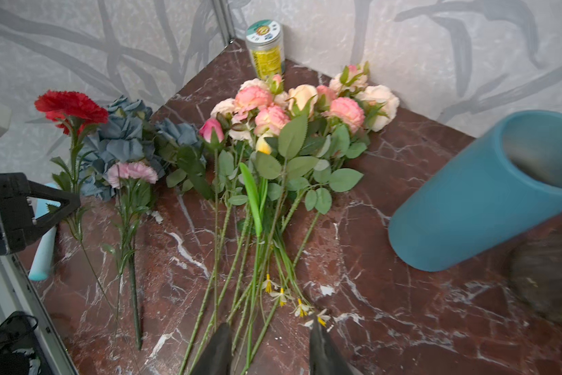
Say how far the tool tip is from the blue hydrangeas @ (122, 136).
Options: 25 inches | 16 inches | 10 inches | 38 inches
16 inches
